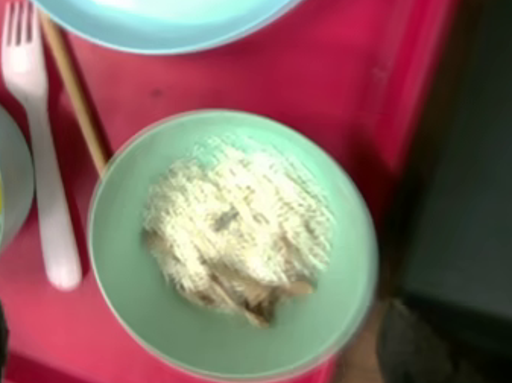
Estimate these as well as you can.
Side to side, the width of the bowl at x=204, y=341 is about 0.122 m.
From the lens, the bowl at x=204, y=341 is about 0.228 m away.
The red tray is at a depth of 0.225 m.
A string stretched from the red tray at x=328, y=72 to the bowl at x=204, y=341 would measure 0.136 m.
